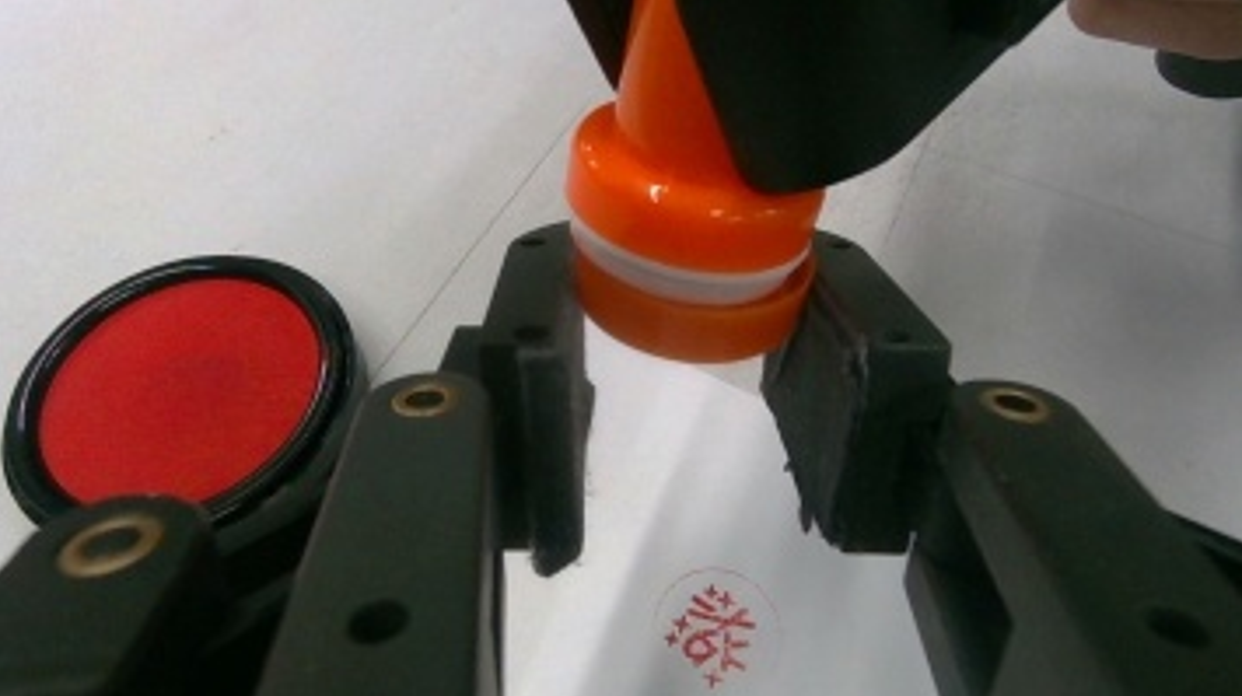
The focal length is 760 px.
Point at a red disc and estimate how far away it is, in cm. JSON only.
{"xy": [180, 393], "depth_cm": 15.4}
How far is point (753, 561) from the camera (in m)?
0.149
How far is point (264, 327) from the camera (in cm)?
16.3
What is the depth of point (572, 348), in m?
0.080
